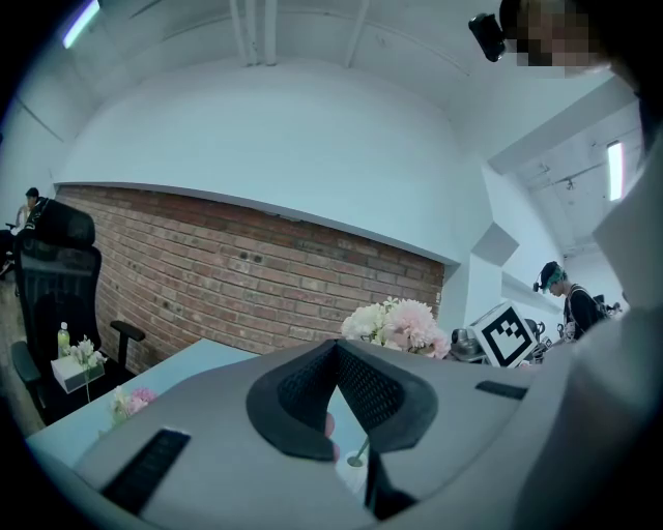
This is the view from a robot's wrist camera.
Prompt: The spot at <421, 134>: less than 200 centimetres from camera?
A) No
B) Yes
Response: B

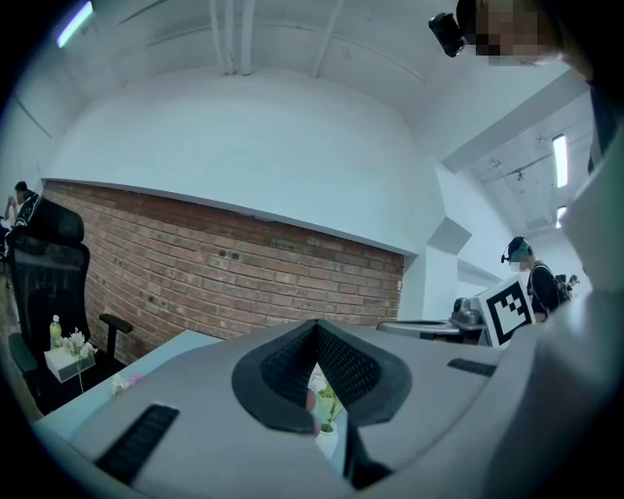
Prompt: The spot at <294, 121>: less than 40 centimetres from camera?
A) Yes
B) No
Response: B

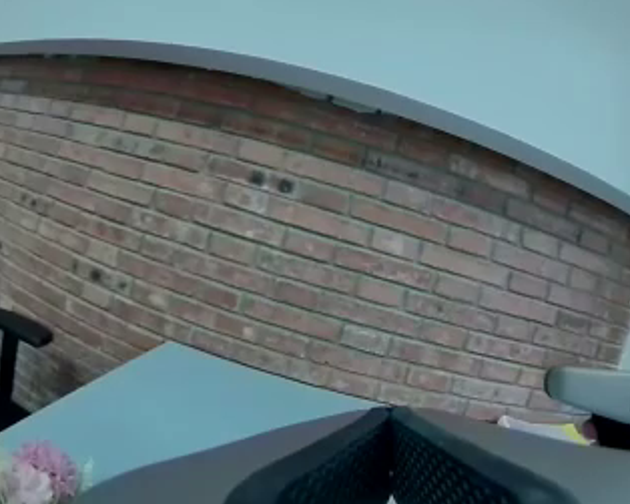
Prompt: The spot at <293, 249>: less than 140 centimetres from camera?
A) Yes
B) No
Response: A

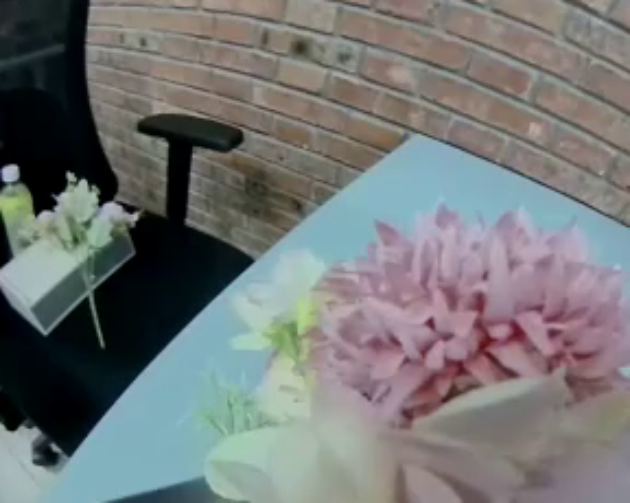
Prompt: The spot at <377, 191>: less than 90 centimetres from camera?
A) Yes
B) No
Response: A

